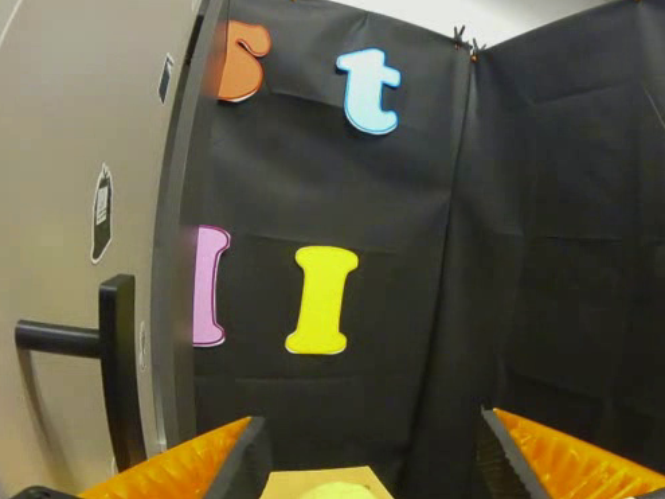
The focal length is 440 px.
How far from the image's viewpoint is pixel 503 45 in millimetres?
945

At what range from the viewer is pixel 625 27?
608 millimetres

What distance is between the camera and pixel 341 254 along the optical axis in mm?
960

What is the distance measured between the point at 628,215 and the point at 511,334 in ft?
1.192

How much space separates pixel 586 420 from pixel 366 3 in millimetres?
1266

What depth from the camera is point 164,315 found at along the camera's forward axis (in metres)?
0.372

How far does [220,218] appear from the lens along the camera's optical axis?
0.856 m

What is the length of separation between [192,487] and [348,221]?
881 mm

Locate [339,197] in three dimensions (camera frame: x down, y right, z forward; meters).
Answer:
(-0.130, 0.014, 0.948)

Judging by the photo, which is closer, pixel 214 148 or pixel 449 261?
pixel 214 148

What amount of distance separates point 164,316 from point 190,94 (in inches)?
9.14

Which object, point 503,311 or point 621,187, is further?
point 503,311

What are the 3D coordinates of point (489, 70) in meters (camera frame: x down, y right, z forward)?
(-0.520, 0.399, 0.978)

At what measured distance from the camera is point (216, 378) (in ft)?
2.878

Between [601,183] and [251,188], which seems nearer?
[601,183]

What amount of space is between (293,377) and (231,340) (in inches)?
6.77

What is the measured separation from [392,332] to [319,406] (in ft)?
0.878

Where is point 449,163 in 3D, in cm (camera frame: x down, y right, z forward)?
(-24.4, 29.2, 104.3)

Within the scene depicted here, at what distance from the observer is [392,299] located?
3.311ft

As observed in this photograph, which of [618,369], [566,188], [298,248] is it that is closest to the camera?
[618,369]

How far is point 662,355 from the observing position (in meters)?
0.526

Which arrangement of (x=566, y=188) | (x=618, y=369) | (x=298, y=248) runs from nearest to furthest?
(x=618, y=369), (x=566, y=188), (x=298, y=248)

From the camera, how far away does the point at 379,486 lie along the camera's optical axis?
748 millimetres
